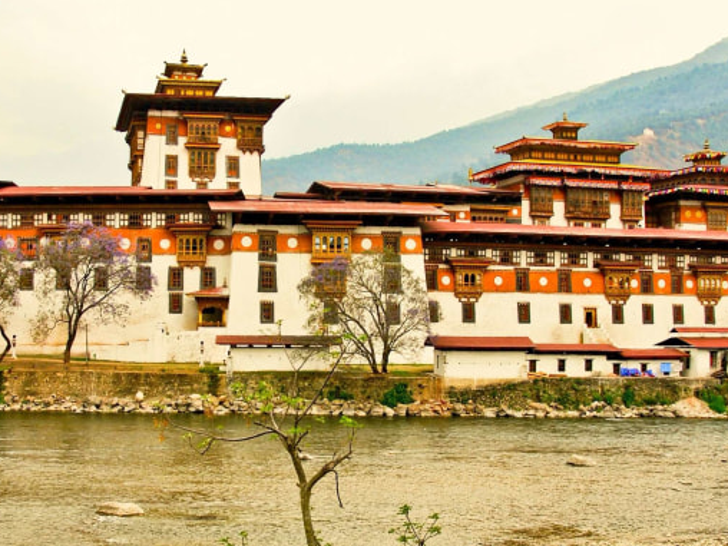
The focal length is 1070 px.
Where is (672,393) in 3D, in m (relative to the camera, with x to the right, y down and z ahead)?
(17.26, 6.73, 59.44)

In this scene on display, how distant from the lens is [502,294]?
217 ft

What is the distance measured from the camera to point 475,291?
6568 cm

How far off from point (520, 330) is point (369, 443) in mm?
25404

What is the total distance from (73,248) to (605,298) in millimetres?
32818

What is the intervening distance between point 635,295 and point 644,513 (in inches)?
1626

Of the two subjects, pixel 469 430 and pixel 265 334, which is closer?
pixel 469 430

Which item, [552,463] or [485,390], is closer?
[552,463]

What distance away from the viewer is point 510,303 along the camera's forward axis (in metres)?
66.2

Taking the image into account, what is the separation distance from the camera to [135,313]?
63.0 meters

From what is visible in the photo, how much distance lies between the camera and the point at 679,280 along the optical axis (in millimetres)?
70082

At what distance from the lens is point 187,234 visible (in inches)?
2492

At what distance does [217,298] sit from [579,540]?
39.0 metres

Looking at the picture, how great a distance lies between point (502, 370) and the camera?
5794 centimetres

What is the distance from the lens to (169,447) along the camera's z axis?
40404 mm

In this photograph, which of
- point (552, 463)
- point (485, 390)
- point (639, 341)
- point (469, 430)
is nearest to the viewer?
point (552, 463)

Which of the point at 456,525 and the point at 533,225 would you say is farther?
the point at 533,225

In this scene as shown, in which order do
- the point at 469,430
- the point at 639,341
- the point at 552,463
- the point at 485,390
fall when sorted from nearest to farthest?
1. the point at 552,463
2. the point at 469,430
3. the point at 485,390
4. the point at 639,341

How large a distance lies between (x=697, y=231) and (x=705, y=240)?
3.21 metres

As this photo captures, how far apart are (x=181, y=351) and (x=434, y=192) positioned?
24.1 metres

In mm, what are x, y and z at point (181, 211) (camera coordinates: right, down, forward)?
(-10875, -3677, 64060)

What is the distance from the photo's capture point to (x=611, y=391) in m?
58.3

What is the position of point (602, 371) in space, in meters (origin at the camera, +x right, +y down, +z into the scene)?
(13.87, 5.74, 61.90)
